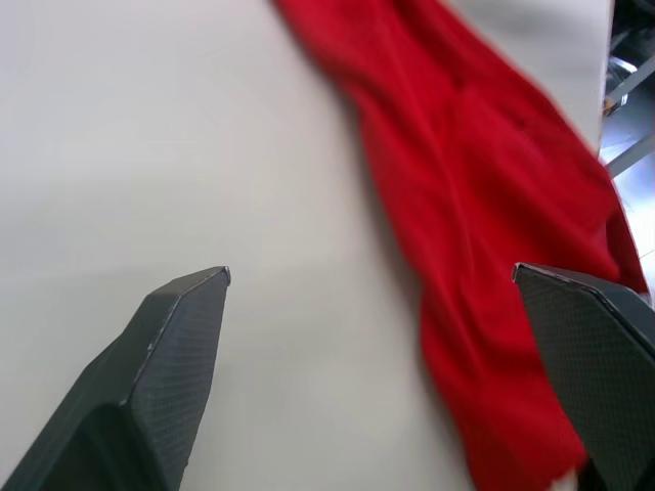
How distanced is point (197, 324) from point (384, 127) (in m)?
0.133

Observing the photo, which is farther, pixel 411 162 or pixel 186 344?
pixel 411 162

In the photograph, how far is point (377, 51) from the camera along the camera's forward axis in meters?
0.202

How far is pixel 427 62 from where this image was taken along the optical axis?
226 millimetres

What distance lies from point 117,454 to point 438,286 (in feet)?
0.359

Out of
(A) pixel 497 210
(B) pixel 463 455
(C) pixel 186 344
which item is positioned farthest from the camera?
(A) pixel 497 210

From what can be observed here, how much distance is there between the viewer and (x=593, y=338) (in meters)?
0.070

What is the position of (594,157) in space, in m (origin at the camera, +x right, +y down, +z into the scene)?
(0.147, -0.049, 0.219)

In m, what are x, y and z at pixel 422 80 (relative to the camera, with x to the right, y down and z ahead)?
(0.051, -0.088, 0.213)

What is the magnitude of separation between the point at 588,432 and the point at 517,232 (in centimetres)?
12.4

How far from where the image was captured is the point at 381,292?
0.517 feet

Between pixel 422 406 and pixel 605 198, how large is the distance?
0.150 m

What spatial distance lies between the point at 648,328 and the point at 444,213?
103mm

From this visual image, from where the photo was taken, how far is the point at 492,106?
0.721ft

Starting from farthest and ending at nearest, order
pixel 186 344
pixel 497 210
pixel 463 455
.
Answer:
pixel 497 210, pixel 463 455, pixel 186 344

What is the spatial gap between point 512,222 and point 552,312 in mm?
110

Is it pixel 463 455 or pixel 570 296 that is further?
pixel 463 455

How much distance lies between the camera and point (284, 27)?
8.74 inches

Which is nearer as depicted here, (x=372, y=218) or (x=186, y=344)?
(x=186, y=344)

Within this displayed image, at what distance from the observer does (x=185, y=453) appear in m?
0.068

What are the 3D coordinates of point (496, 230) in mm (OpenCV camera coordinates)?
(76, -7, 179)

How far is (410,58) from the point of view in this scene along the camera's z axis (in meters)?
0.218

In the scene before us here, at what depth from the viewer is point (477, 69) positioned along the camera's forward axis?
0.751 ft
